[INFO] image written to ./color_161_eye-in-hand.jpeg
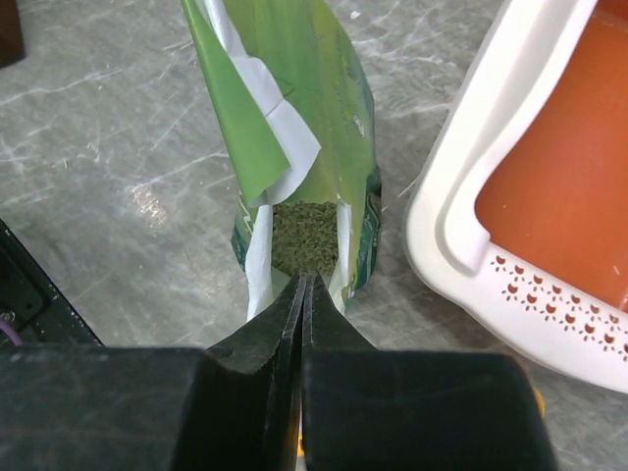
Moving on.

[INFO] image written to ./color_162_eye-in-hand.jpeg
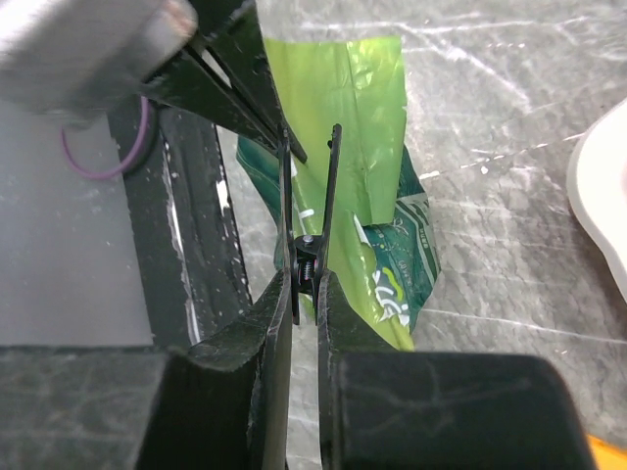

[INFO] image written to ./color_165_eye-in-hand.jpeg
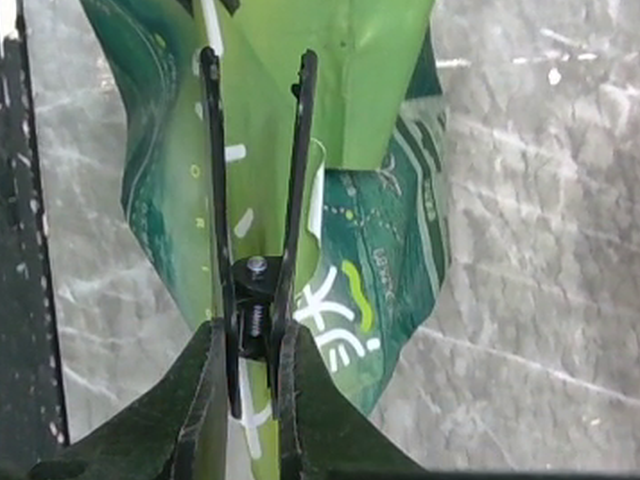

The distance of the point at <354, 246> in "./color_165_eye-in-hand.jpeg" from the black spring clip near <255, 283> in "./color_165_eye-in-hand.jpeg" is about 9.2 centimeters.
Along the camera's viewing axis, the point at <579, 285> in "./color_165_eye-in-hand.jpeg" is 36.5 centimeters out.
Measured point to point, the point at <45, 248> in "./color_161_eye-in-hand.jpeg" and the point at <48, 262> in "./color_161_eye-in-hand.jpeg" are 1.5 centimeters apart.
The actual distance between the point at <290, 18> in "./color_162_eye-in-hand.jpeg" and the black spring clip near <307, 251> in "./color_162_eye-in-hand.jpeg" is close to 36.2 centimeters.
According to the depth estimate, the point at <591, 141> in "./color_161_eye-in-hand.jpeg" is 39.8 centimeters from the camera.
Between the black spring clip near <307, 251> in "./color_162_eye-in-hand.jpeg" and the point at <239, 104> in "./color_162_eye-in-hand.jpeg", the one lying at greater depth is the point at <239, 104> in "./color_162_eye-in-hand.jpeg".
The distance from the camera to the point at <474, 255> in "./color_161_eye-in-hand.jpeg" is 27.4 centimeters.
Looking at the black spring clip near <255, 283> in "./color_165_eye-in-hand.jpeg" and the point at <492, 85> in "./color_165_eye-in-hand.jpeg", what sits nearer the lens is the black spring clip near <255, 283> in "./color_165_eye-in-hand.jpeg".
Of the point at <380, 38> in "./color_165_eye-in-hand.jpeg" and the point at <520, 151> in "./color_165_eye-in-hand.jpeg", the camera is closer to the point at <380, 38> in "./color_165_eye-in-hand.jpeg".
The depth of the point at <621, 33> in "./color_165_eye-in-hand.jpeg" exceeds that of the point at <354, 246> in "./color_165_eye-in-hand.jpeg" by 11.4 centimeters.
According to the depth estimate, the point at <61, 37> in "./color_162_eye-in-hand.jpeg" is 7.4 centimeters from the camera.
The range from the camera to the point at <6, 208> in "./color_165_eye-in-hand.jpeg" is 34.0 centimeters.
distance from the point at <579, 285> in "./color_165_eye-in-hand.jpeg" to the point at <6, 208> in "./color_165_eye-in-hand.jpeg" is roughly 29.1 centimeters
